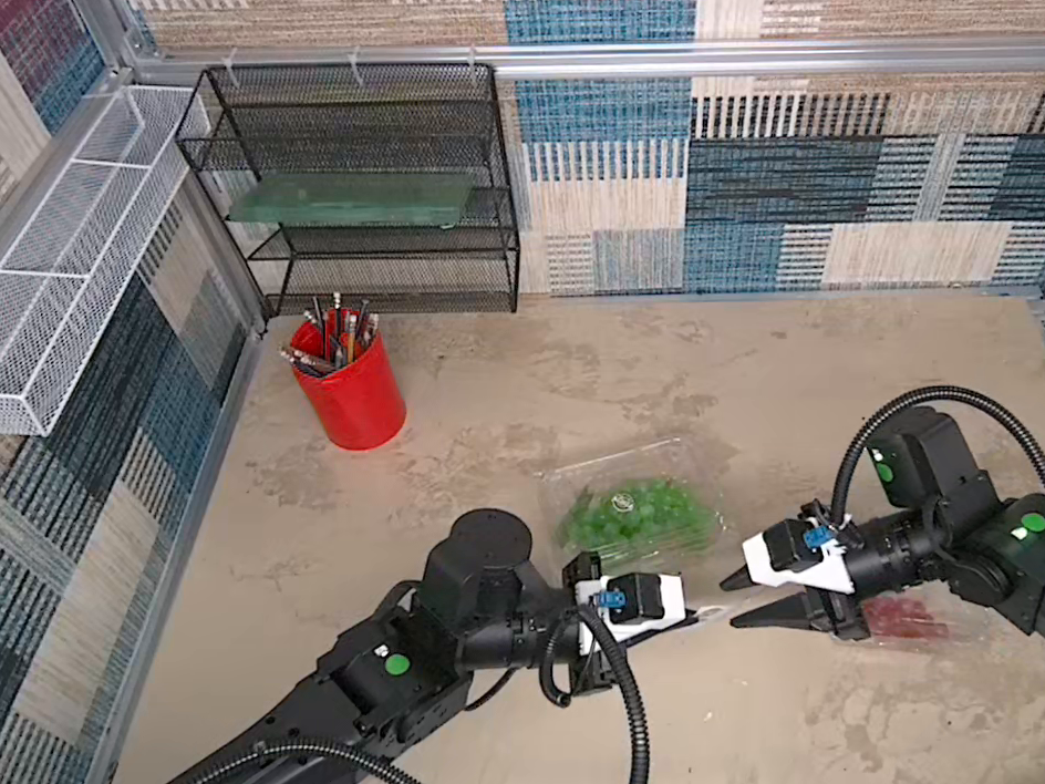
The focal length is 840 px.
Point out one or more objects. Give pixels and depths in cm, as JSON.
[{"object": "pens in cup", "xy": [334, 339], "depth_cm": 100.8}, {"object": "red pen cup", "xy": [343, 368], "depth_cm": 97.1}, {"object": "green tray on shelf", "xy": [293, 199], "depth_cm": 100.0}, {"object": "black wire mesh shelf", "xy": [331, 181], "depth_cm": 109.2}]
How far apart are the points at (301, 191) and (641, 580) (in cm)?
68.8
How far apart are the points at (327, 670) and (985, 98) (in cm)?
96.2
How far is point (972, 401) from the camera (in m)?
0.56
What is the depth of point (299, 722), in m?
0.51
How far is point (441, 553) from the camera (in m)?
0.56
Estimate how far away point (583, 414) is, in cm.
112.4
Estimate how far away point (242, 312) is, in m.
1.23
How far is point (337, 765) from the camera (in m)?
0.50
